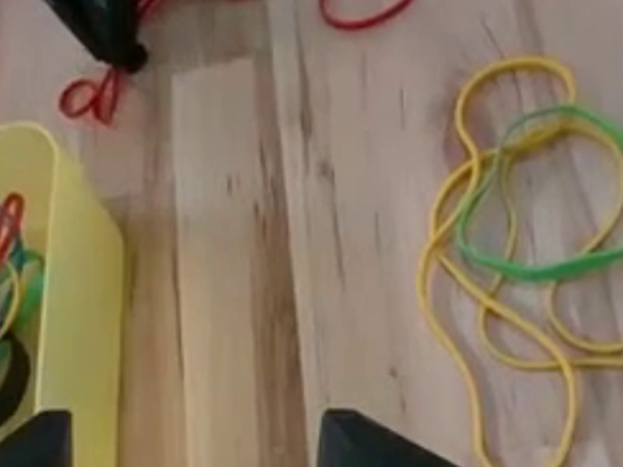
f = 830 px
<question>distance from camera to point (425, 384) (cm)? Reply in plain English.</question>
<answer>The distance between the lens and point (425, 384) is 27.5 cm.</answer>
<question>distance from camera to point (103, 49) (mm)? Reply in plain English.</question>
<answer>From the viewpoint of this photo, point (103, 49) is 335 mm away.</answer>
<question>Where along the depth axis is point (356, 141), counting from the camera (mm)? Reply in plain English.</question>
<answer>Point (356, 141) lies at roughly 316 mm from the camera.</answer>
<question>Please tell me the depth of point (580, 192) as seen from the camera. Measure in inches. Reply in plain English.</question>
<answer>The z-distance from the camera to point (580, 192) is 11.3 in.</answer>
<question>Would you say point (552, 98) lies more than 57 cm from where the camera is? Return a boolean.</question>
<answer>false</answer>
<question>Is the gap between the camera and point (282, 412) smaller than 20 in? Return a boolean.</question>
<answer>true</answer>
